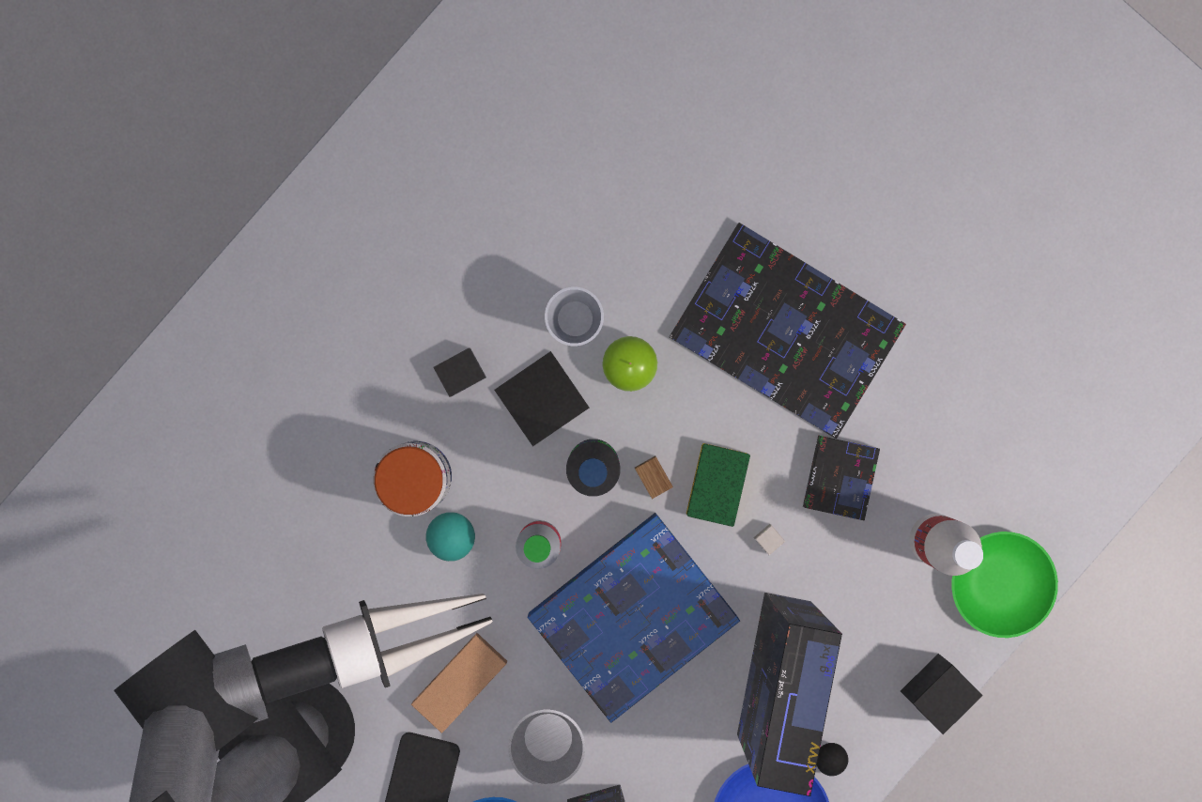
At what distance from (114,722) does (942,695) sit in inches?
37.74

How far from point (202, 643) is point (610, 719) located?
550mm

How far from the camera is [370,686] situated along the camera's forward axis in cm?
249.4

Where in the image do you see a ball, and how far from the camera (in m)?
[832,759], 2.457 m

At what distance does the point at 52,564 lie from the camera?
249.2 cm

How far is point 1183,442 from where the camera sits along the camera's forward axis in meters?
2.492

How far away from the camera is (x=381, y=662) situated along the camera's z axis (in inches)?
83.34

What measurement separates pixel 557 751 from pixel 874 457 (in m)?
0.504

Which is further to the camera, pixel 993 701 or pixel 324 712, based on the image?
pixel 993 701

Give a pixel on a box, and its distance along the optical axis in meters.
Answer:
(788, 693), 2.171 meters

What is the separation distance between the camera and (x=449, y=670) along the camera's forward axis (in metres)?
2.465

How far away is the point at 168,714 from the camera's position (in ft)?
6.674

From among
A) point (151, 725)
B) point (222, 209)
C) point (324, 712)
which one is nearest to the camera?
point (151, 725)

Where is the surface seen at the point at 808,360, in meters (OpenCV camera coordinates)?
(0.240, -0.047, 2.475)

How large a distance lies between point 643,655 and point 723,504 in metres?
0.197

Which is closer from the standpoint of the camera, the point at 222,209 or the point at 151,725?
the point at 151,725

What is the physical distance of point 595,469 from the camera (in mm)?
2261

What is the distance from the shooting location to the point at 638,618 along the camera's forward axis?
95.94 inches

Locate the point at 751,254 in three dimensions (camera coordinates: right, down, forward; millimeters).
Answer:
(175, -170, 2474)
